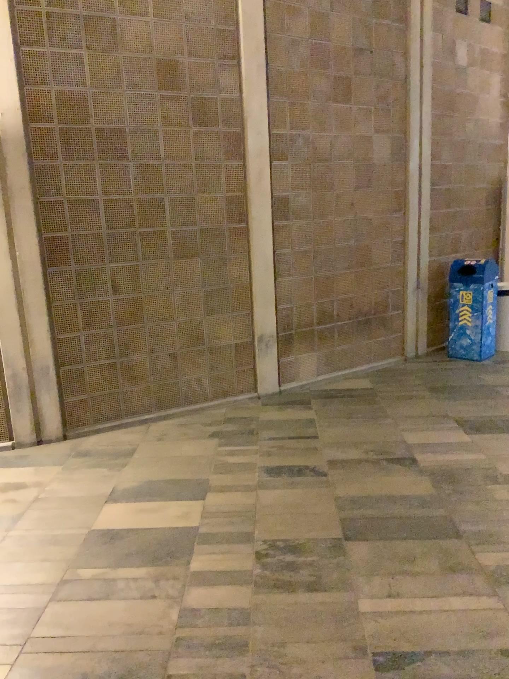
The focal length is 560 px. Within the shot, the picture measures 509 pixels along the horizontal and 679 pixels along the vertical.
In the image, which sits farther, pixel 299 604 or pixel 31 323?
pixel 31 323

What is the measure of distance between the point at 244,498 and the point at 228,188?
259 cm

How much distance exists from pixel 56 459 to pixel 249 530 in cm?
173

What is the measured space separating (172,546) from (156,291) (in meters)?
2.24

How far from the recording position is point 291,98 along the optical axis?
15.9 feet

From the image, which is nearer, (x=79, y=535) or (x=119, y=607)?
(x=119, y=607)

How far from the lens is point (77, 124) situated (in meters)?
4.08

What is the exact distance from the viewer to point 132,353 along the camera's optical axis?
4566 millimetres

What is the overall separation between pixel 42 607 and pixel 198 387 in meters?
2.59

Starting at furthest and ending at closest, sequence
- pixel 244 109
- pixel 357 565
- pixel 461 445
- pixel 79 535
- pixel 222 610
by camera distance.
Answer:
pixel 244 109 → pixel 461 445 → pixel 79 535 → pixel 357 565 → pixel 222 610

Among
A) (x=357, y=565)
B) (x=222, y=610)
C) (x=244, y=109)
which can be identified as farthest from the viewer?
(x=244, y=109)

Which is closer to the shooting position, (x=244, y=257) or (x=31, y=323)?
(x=31, y=323)

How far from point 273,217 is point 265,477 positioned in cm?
236

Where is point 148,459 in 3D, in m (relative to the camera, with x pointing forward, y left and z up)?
(3.94, 0.74, -0.89)

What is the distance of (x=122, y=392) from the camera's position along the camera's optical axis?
459 centimetres

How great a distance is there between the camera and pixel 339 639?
7.19 feet

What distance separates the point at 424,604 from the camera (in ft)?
7.70

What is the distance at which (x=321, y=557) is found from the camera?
8.91ft

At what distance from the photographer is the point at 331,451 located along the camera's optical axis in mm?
3938

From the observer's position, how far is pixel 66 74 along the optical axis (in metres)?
3.99

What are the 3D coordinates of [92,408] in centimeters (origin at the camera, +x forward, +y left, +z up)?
(449, 128, -61)

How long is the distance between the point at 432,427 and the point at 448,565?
1715 millimetres

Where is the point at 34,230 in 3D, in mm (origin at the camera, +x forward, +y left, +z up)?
(4020, 1565, 724)
